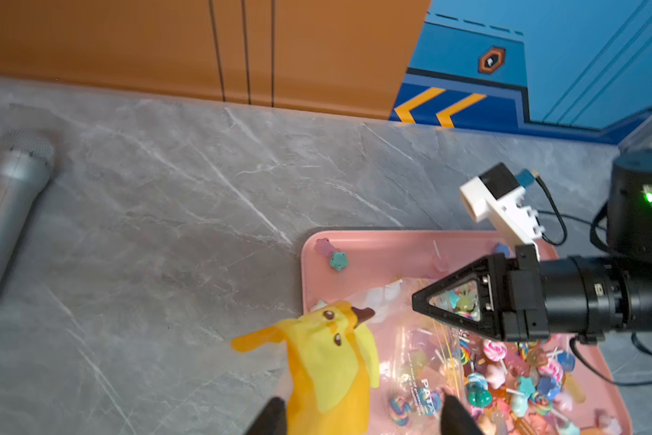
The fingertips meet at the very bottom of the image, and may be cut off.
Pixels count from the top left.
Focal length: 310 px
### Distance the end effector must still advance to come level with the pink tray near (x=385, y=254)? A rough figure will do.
Along where the gripper points, the separation between its tips and the pink tray is 29 centimetres.

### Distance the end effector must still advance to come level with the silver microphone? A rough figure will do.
Along where the gripper points, the separation between its tips and the silver microphone is 24 centimetres.

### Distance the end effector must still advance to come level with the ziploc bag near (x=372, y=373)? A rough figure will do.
Along where the gripper points, the separation between its tips and the ziploc bag near (x=372, y=373) is 8 centimetres.

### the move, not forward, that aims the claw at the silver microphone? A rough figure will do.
For a straight-on approach to the silver microphone, shift the end effector 34 centimetres to the left and 1 centimetre up.

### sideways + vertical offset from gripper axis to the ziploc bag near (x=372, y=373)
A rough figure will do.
Aligning the claw with the ziploc bag near (x=372, y=373) in the gripper's own frame takes 1 centimetre to the right and 8 centimetres down.

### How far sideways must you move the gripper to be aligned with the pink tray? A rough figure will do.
Compared with the fingertips, the pink tray sits off to the side by 3 centimetres to the right.

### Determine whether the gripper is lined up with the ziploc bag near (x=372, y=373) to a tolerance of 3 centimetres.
No

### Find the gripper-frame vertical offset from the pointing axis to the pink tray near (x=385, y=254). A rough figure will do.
The up/down move of the end effector in its own frame that lines it up with the pink tray near (x=385, y=254) is 11 centimetres down.

